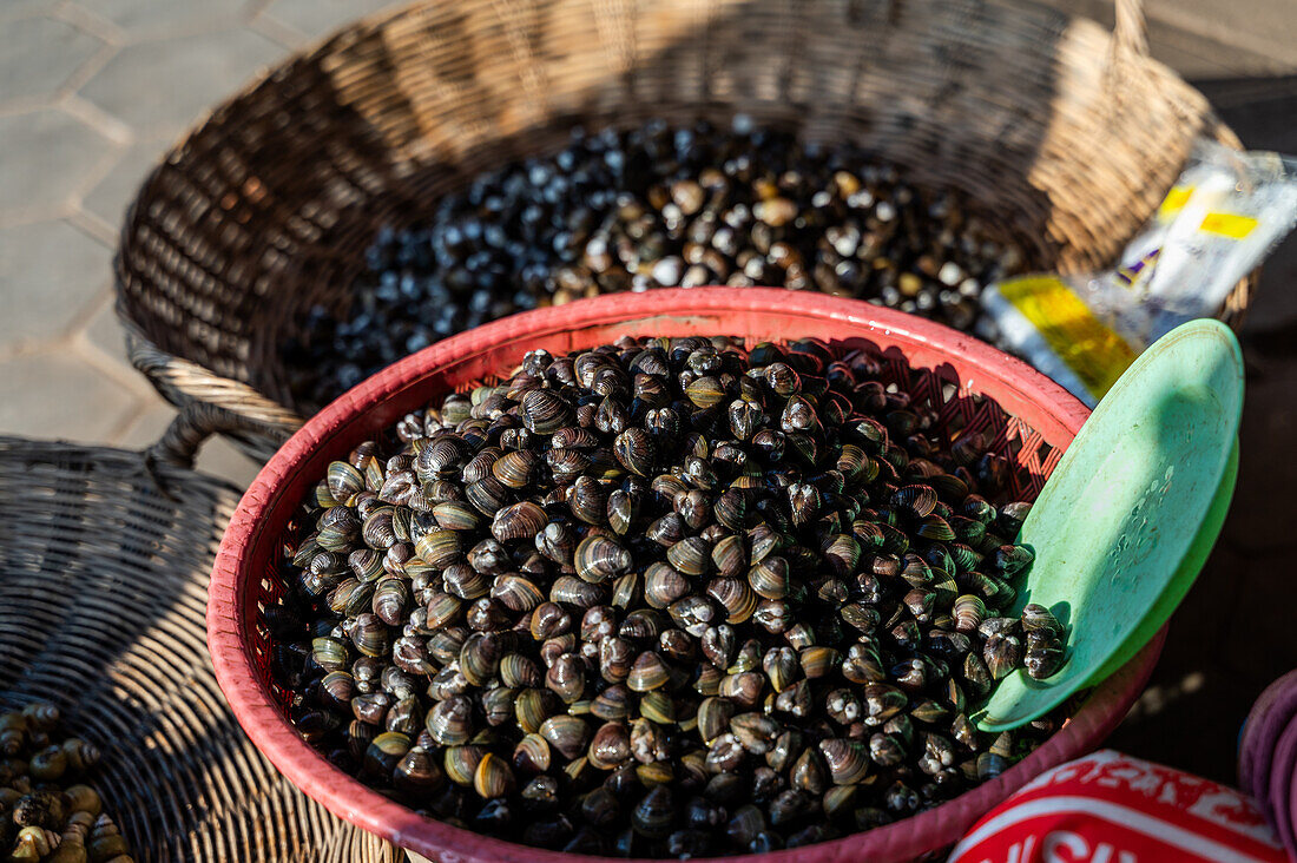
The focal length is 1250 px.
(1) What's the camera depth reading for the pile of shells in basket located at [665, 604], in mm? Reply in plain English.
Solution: It's 491 mm away.
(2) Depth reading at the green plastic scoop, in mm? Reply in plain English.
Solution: The camera is 488 mm from the green plastic scoop.
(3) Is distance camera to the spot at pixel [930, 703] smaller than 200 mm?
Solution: nope
